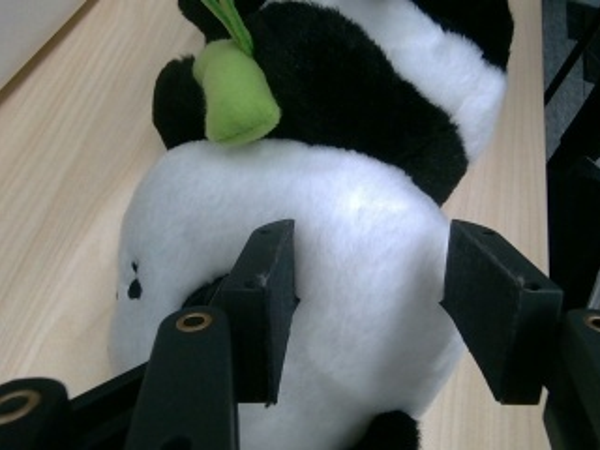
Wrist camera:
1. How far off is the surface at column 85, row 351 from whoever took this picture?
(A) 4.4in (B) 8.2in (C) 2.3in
(B) 8.2in
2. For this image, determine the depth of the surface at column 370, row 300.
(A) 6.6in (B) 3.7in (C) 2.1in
(B) 3.7in
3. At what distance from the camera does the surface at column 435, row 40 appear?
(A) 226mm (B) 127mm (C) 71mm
(B) 127mm
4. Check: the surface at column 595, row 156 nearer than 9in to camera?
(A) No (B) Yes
(A) No
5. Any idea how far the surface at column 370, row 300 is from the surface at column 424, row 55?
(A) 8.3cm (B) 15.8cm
(A) 8.3cm
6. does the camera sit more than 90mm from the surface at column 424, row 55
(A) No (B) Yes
(B) Yes
